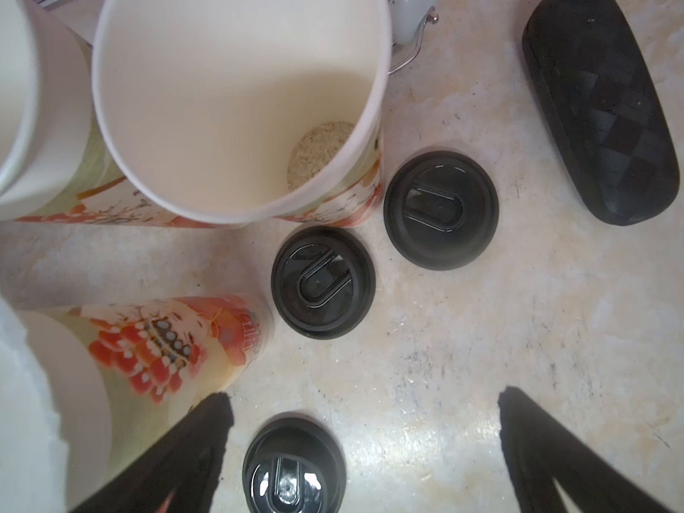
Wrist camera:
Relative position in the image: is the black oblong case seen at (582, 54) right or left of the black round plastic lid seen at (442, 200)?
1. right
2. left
1. right
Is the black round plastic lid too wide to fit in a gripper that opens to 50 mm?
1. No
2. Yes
2. Yes
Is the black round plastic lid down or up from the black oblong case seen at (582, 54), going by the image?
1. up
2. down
2. down
